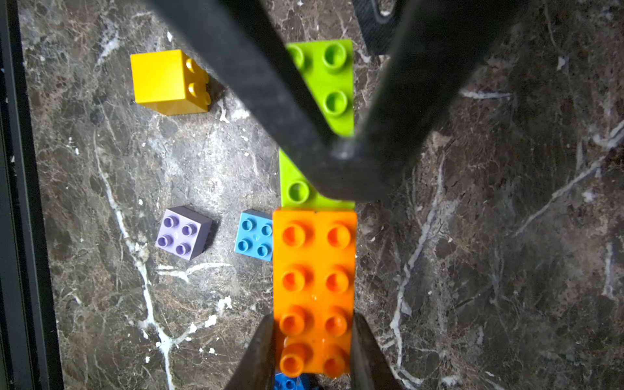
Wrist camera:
What's the spatial distance between the orange brick at (314, 269) and the point at (432, 282)?
~0.158 m
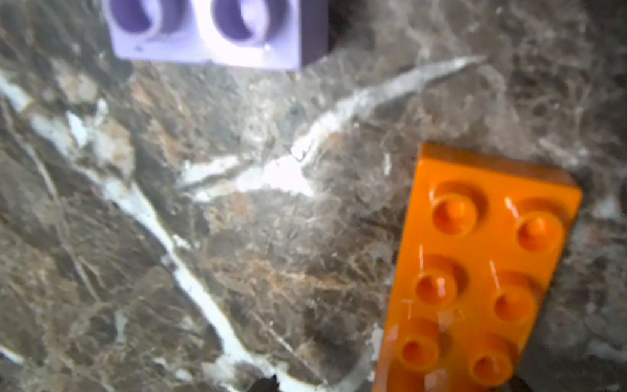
What's the spatial distance between the point at (21, 378) and the small orange plate at (479, 290)?
~0.147 m
